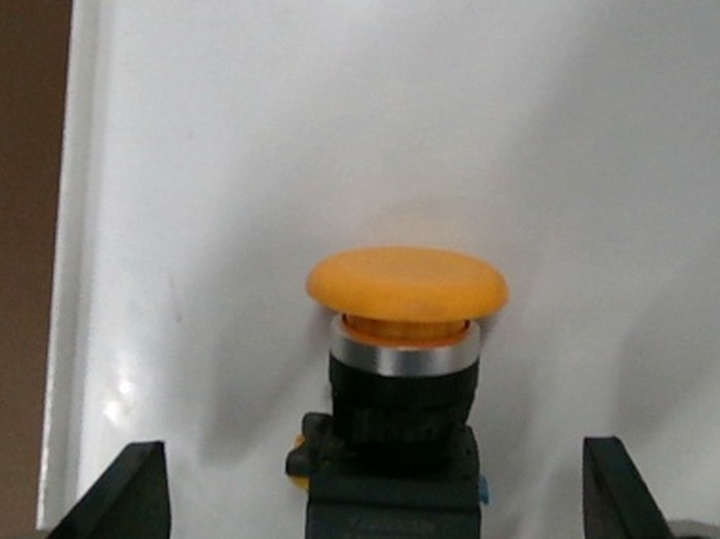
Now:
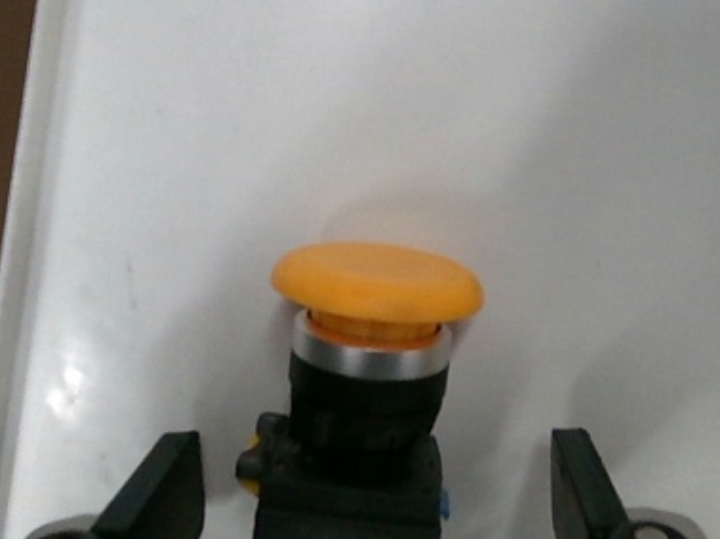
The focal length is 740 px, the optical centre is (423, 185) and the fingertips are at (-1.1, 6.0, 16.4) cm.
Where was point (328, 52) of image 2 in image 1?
[346, 67]
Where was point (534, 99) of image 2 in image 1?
[544, 97]
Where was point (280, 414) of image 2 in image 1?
[324, 413]
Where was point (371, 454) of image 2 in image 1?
[410, 446]
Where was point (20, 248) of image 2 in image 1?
[70, 272]
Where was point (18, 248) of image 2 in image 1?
[69, 272]
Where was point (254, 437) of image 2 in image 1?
[300, 436]
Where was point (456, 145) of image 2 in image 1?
[472, 147]
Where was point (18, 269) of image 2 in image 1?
[70, 292]
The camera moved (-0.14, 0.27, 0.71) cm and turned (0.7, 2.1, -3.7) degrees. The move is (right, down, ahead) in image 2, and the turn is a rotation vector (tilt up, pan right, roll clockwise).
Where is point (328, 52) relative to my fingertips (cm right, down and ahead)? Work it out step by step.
In image 1: (346, 67)
Lens distortion: small
Without the rotation = (346, 67) rotated by (-0.7, -2.1, 3.7) degrees = (326, 70)
Parallax in y = 70 - 52 = 18 px
Pixels from centre = 70 - 185 = -115 px
Depth = (focal length * move down - pixels from centre * move ahead) / parallax = (740 * 0.27 - (-115) * 0.71) / 18 = (199.8 - (-81.65)) / 18 = 281.45 / 18 = 15.6 cm
Right of the camera = (x - centre x) * depth / focal length = (328 - 423) * 15.6 / 740 = -2.0 cm
Down from the camera = (y - centre y) * depth / focal length = (52 - 185) * 15.6 / 740 = -2.8 cm
Offset = (right, down, depth) - fingertips = (-2.0, -2.8, 15.6) - (-1.1, 6.0, 16.4) = (-0.9, -8.8, -0.8) cm
Would the fingertips close on that exact spot? no
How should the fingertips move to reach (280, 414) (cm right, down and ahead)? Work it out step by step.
In image 1: (324, 413)
Lens distortion: small
Without the rotation = (324, 413) rotated by (-0.7, -2.1, 3.7) degrees = (281, 417)
Parallax in y = 417 - 414 = 3 px, too small to triangulate
Estimated depth: about 14.8 cm
Right of the camera = (x - centre x) * depth / focal length = (280 - 423) * 14.8 / 740 = -2.9 cm
Down from the camera = (y - centre y) * depth / focal length = (414 - 185) * 14.8 / 740 = 4.6 cm
Offset = (right, down, depth) - fingertips = (-2.9, 4.6, 14.8) - (-1.1, 6.0, 16.4) = (-1.8, -1.4, -1.6) cm
Would the fingertips close on that exact spot? maybe
